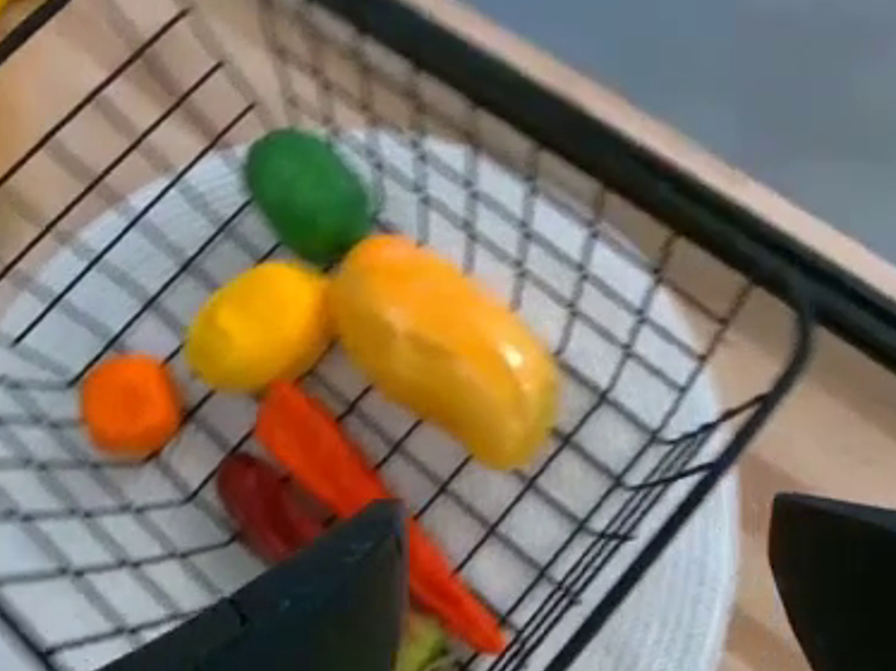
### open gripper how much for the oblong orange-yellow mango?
5.9 cm

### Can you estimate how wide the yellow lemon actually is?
6.6 cm

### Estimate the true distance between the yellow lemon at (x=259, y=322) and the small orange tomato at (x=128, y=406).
7.1 cm

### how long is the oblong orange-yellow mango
11.0 cm

